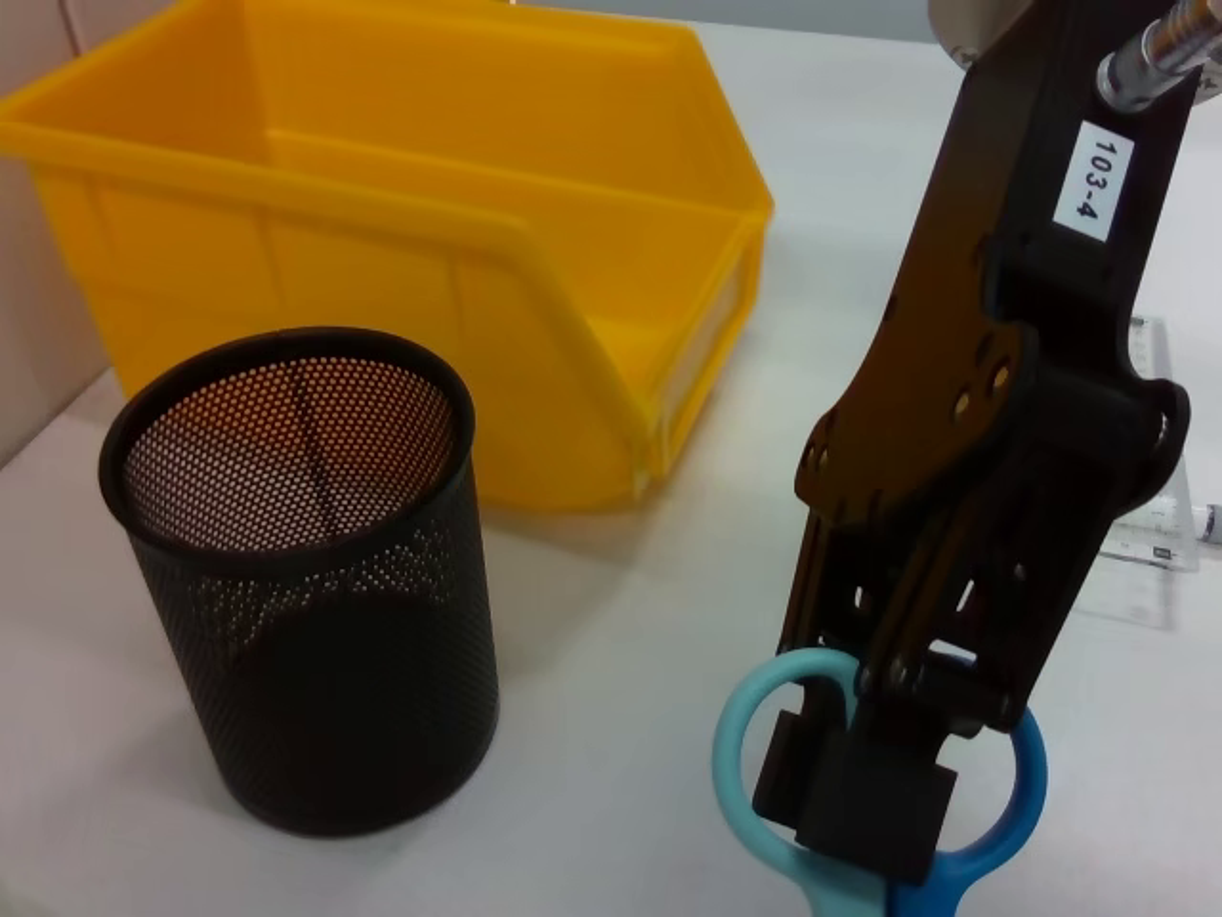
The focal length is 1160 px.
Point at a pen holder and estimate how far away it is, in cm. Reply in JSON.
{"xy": [306, 612], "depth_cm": 24.9}
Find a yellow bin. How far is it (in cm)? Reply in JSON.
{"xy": [421, 211], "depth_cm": 31.1}
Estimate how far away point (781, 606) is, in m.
0.362
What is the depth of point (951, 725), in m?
0.189
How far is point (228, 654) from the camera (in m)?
0.259
